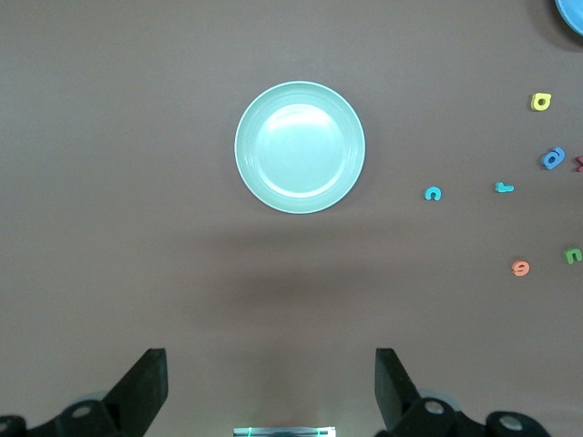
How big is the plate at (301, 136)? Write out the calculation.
Real size ≈ 19.7 cm
Opposite edges: (300, 81), (300, 213)
Size in pixels = 213 − 81 = 132 px
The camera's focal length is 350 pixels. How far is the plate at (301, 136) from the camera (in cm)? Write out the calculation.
Distance = focal length × real size / size in pixels = 350 × 19.7 / 132 = 52.2 cm
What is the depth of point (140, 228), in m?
0.585
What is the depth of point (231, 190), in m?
0.572
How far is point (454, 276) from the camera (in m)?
0.600
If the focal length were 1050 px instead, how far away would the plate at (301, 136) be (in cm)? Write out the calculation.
Distance = focal length × real size / size in pixels = 1050 × 19.7 / 132 = 156.7 cm
